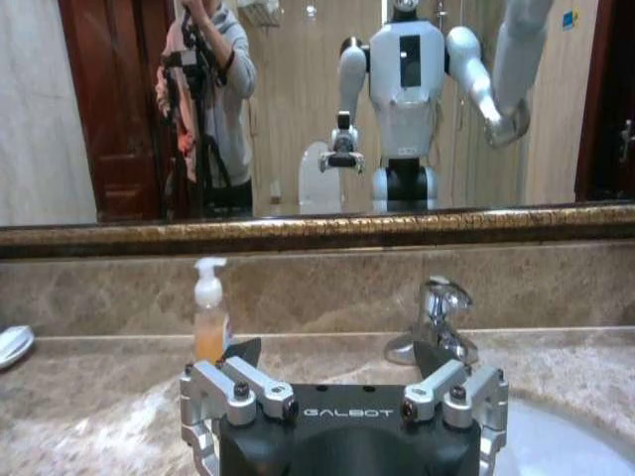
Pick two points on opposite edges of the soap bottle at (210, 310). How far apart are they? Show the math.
Physical size: about 3.9 cm
Edge pixels: (197, 310), (227, 310)
Apparent size = 227 - 197 = 30 px
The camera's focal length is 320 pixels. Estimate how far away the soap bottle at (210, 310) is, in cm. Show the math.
Distance from the camera = focal length * physical size / apparent size = 320 * 3.9 / 30 = 41.6 cm
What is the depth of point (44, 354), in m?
0.529
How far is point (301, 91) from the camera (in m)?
2.438
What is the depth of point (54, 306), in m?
0.556
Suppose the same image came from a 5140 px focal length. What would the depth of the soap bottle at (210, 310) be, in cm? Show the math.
Distance from the camera = focal length * physical size / apparent size = 5140 * 3.9 / 30 = 668.2 cm
